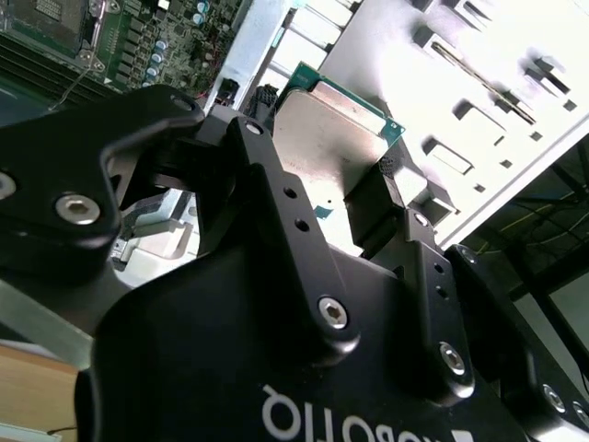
Point column 399, row 276 is how far from point column 100, row 420 (millimetres)? Format: JSON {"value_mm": 81}
Find the distance between point column 578, row 302 and the camera. [millimetres] Format: JSON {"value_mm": 1201}
Along the viewing direction, how far away is point column 573, row 100 (millimetres)? Format: JSON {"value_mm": 362}
Point column 382, row 415 or point column 336, row 123, which one's closer? Format: JSON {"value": "point column 382, row 415"}
Give me the direct distance from point column 382, row 415 to point column 578, row 302. [millimetres] Format: JSON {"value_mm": 1490}
